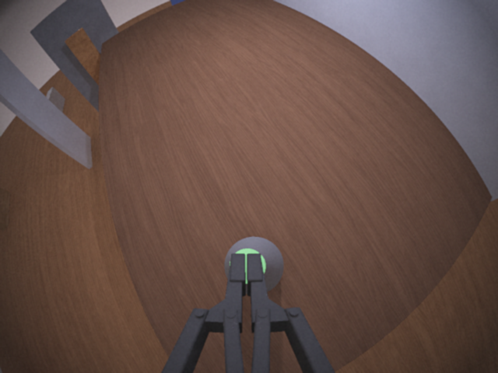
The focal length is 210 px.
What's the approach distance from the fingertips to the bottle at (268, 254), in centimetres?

5.5cm

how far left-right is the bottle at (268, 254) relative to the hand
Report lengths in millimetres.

right: 22mm

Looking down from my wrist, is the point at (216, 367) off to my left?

yep

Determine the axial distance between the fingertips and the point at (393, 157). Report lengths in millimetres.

286mm

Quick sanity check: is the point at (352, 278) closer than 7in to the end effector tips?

nope

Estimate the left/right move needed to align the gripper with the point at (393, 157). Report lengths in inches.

right: 13.2in

